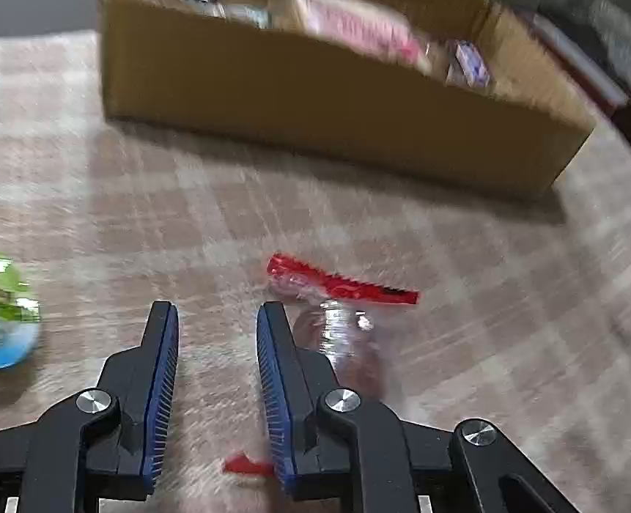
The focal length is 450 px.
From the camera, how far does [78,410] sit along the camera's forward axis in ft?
0.236

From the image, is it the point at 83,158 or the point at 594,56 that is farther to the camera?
the point at 594,56

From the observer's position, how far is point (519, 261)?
0.224 meters

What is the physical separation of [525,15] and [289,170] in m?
0.908

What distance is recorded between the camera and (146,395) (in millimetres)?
80

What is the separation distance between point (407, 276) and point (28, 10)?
0.647 metres

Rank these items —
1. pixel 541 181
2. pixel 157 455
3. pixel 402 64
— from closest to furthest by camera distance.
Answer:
pixel 157 455 < pixel 402 64 < pixel 541 181

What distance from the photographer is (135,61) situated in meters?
0.158

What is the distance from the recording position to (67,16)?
52.7 centimetres

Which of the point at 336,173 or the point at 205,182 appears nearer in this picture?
the point at 205,182

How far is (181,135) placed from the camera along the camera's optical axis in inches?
7.61

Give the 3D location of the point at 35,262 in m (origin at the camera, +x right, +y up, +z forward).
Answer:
(-0.096, -0.004, 0.135)

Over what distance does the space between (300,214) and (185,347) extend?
7.8 centimetres

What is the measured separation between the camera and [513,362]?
18.4cm

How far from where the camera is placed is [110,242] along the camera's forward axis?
151 mm

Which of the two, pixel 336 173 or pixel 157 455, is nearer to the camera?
pixel 157 455

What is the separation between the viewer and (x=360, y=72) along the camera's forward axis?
16.9 cm

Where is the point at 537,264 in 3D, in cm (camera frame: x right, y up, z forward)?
(12.3, -0.8, 22.8)

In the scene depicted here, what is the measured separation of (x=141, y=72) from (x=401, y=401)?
16.3 cm

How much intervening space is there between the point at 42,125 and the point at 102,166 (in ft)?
0.128

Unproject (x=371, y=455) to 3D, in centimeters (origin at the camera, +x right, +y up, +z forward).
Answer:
(1.1, -3.3, 7.1)

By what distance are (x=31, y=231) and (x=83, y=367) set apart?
5.7 centimetres

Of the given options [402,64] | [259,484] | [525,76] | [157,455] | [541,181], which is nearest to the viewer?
[157,455]
